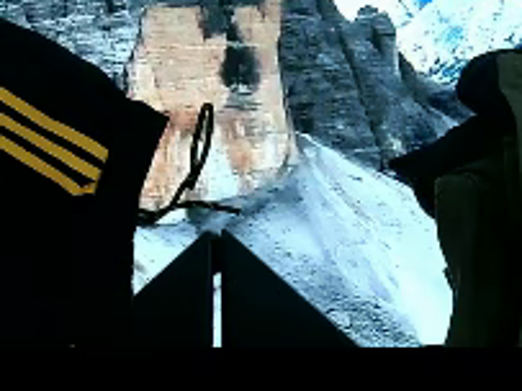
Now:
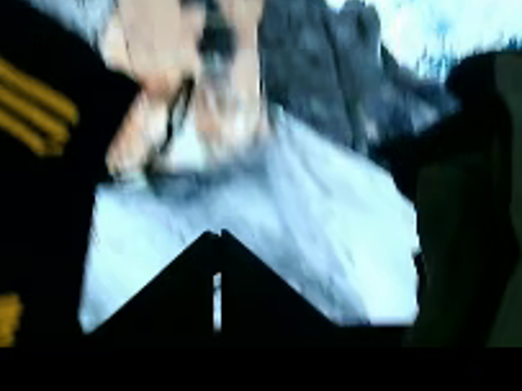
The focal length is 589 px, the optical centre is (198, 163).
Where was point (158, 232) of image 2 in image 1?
hidden
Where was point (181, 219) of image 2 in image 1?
hidden
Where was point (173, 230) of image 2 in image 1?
hidden
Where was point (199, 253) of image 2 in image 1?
on the gripper
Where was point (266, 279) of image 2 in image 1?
on the gripper
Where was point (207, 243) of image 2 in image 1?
on the gripper
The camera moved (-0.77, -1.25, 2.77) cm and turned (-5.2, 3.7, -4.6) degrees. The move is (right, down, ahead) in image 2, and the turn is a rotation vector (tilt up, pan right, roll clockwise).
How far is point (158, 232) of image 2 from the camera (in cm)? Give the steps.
Match in image 1: hidden, so can't triangulate
Depth by eye: about 51.5 cm
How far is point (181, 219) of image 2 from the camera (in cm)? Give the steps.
Match in image 1: hidden, so can't triangulate
Depth by eye: about 51.7 cm
